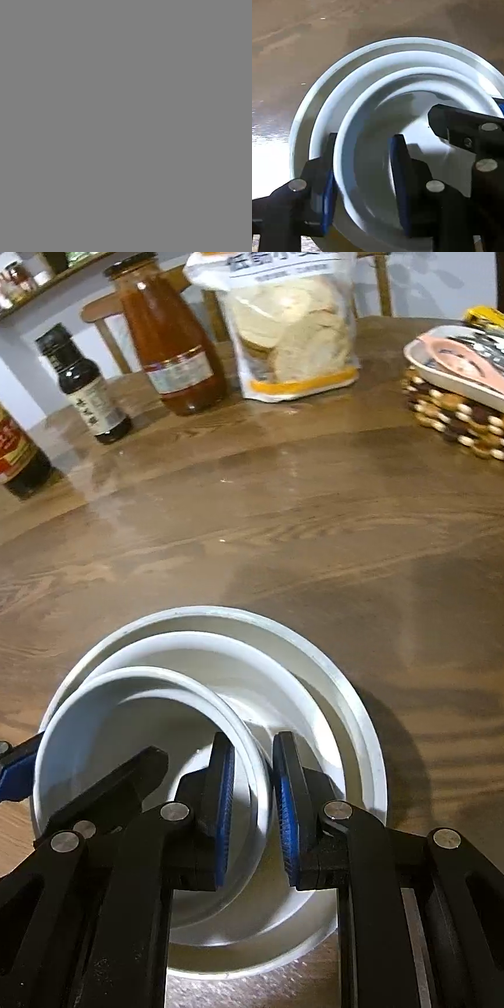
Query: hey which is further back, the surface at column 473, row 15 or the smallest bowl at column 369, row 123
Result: The surface at column 473, row 15.
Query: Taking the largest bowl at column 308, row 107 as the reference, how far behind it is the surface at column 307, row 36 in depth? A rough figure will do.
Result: 8cm.
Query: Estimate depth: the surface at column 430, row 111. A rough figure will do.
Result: 12cm.
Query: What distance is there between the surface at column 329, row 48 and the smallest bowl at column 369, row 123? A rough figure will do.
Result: 11cm.
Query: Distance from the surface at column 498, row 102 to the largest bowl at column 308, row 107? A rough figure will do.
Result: 10cm.
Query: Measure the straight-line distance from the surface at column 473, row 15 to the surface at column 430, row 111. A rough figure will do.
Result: 17cm.
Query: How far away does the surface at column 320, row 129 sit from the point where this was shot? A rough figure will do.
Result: 11cm.
